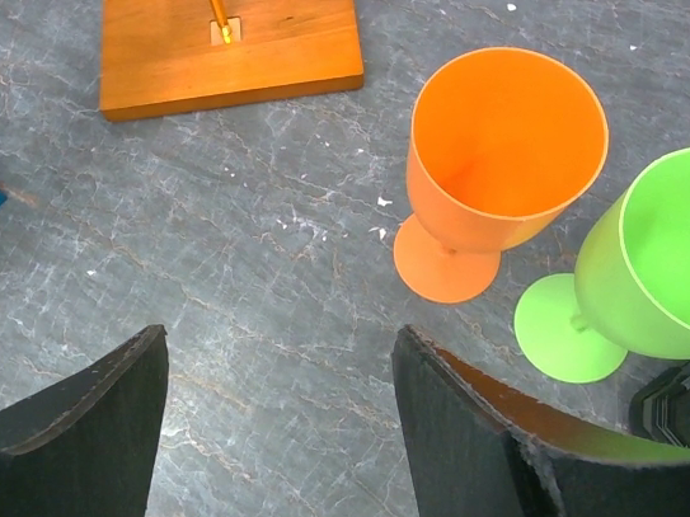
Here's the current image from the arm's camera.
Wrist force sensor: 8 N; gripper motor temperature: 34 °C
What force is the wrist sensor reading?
The wrist force sensor is reading 8 N.
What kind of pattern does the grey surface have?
It has a marble-like pattern of thin, irregular pale veins.
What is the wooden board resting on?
The wooden board is resting on the grey surface.
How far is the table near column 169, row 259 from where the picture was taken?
About 40.3 centimeters from the camera.
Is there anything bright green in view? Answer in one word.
Yes
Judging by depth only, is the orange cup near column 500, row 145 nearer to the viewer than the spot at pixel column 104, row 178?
Yes.
